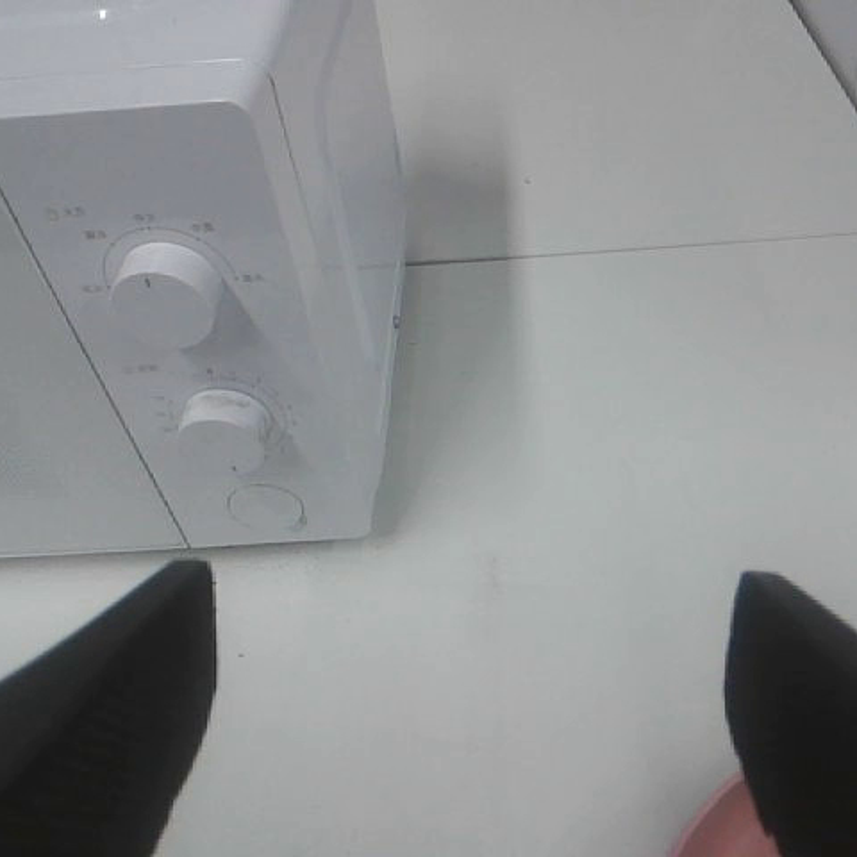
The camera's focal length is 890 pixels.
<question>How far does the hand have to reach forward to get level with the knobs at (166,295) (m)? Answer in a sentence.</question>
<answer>Counting only the direction the gripper points, the knobs at (166,295) is ahead of the jaw tips by 0.202 m.</answer>
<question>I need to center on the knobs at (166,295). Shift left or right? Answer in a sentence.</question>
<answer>Relative to the end effector, the knobs at (166,295) falls on the left.</answer>
